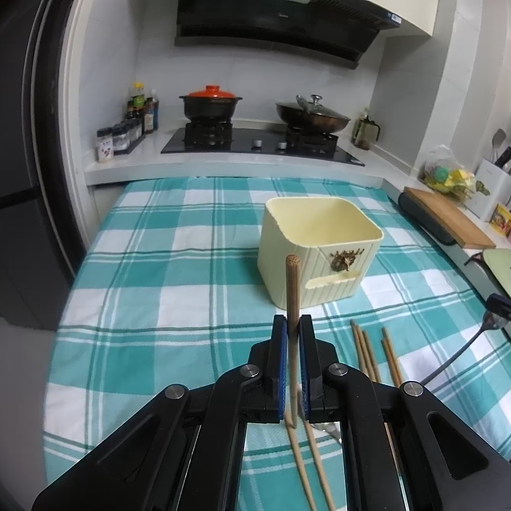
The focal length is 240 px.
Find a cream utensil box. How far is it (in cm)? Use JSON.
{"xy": [320, 248], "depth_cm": 29.3}
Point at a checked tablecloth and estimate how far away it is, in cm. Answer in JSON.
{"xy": [155, 275], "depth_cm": 35.8}
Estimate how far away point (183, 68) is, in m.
0.78
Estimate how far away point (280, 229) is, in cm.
30.3
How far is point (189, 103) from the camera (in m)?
0.69
